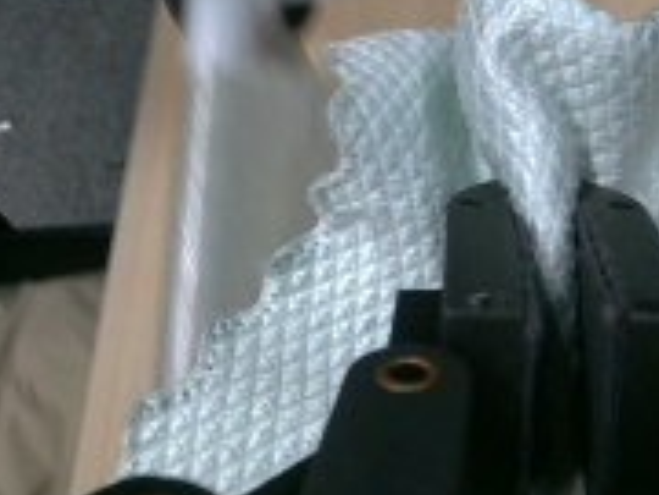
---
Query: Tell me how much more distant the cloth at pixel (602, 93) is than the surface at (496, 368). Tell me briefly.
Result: Close to 4.6 centimetres.
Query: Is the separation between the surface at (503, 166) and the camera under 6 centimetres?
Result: nope
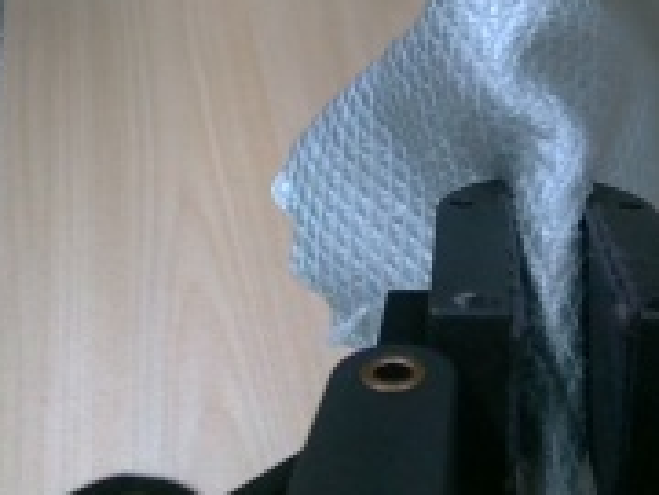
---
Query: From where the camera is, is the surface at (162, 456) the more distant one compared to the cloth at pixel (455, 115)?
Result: yep
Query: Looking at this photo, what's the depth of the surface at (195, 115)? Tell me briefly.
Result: Looks like 33.0 centimetres.
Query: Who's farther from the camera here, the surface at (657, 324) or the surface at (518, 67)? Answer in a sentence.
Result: The surface at (518, 67) is farther.
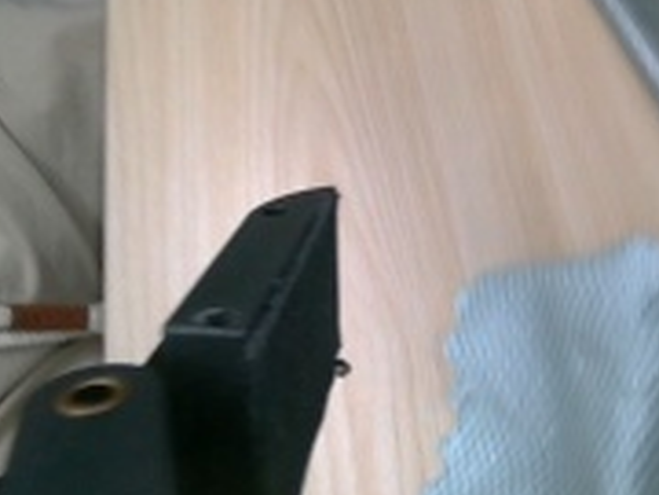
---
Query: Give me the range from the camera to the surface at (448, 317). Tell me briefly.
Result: Close to 22.6 centimetres.
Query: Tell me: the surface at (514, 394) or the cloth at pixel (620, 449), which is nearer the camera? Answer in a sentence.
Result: That's the cloth at pixel (620, 449).
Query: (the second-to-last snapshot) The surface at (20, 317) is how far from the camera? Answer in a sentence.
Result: The depth is 28.7 centimetres.
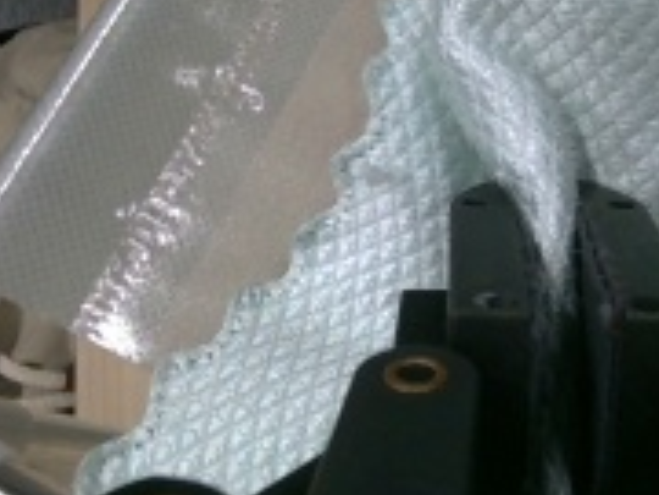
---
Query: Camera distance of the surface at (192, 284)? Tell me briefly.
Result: 32.8 centimetres, roughly.
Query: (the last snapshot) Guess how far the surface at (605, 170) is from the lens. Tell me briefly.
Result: Somewhere near 12.9 centimetres.
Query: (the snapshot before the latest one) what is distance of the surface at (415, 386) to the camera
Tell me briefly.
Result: 22.1 centimetres from the camera.
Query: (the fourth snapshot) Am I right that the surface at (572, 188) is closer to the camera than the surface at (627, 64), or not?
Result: yep
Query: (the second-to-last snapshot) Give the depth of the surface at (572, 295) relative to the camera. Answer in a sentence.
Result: It's 19.0 centimetres away.
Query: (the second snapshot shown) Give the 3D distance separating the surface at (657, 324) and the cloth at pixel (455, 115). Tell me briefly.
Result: Around 3.9 centimetres.
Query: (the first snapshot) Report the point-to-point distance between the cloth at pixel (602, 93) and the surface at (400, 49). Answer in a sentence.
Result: That's roughly 3.6 centimetres.
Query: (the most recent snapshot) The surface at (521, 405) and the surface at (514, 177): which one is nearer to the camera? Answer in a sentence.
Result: The closer one is the surface at (521, 405).
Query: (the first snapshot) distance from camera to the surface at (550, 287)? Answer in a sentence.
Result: The surface at (550, 287) sits about 9.2 centimetres away.
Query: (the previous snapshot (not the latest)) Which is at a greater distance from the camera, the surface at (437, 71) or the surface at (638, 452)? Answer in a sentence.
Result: The more distant is the surface at (437, 71).
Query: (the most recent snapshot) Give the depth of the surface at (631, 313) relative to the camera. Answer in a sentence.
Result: It's about 7.6 centimetres away.
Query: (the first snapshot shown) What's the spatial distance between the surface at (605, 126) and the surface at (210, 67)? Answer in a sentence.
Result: They're about 6.7 centimetres apart.
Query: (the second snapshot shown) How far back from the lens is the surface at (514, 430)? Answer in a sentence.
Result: I'd estimate 7.7 centimetres.
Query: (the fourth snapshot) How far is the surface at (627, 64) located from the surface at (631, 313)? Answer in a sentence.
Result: It's about 7.2 centimetres.
